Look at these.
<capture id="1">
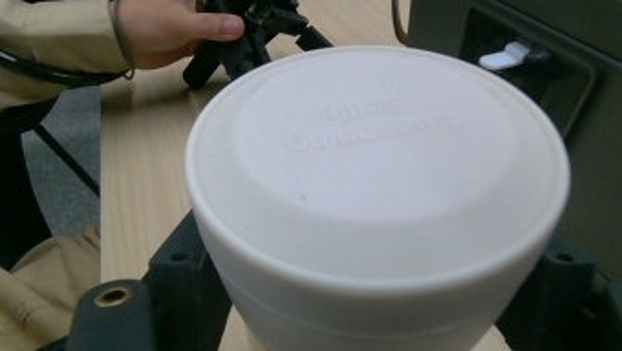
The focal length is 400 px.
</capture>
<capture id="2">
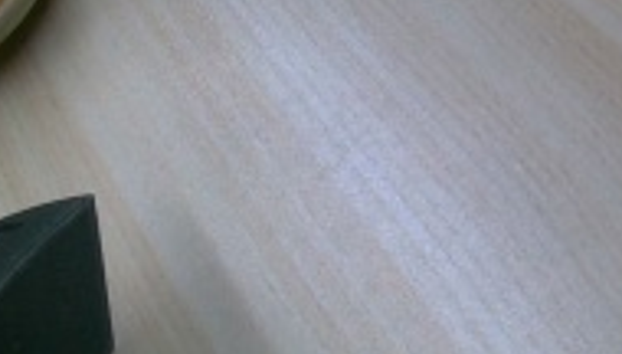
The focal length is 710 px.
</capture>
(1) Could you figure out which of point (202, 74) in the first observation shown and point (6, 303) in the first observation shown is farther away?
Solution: point (202, 74) in the first observation shown
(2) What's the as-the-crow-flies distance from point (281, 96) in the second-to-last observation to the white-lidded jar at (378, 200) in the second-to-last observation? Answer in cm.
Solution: 2.7 centimeters
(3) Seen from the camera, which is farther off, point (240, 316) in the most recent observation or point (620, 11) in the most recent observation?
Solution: point (620, 11) in the most recent observation
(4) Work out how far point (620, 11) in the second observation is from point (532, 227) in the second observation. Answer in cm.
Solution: 6.1 centimeters
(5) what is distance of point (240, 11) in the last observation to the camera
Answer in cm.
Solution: 17.4 centimeters
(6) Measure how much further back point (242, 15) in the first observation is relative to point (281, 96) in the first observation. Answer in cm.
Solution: 17.9 centimeters
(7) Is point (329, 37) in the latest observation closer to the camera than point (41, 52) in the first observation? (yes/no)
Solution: yes
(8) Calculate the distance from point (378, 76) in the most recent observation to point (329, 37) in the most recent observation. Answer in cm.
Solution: 1.6 centimeters
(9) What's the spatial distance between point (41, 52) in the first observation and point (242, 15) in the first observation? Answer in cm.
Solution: 11.7 centimeters
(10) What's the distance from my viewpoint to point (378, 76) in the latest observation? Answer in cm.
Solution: 16.0 centimeters
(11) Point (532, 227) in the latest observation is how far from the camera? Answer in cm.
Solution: 13.9 centimeters
